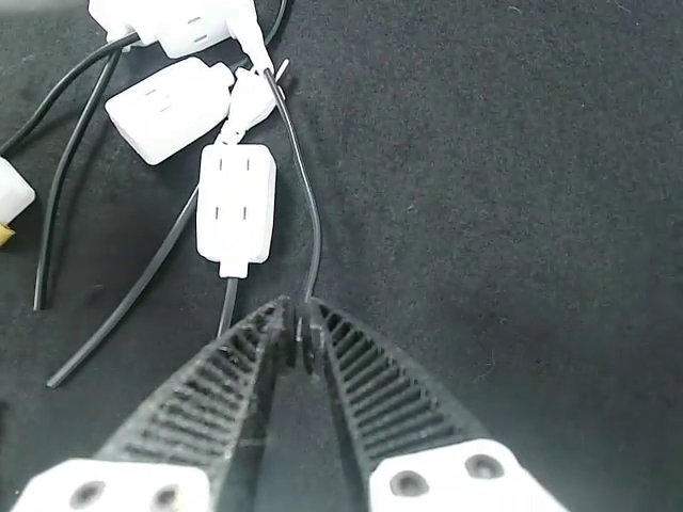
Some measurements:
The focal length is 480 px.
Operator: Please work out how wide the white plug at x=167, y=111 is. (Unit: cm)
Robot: 3.4 cm
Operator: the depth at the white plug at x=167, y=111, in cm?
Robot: 21.5 cm
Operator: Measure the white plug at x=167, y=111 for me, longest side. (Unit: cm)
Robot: 5.6 cm
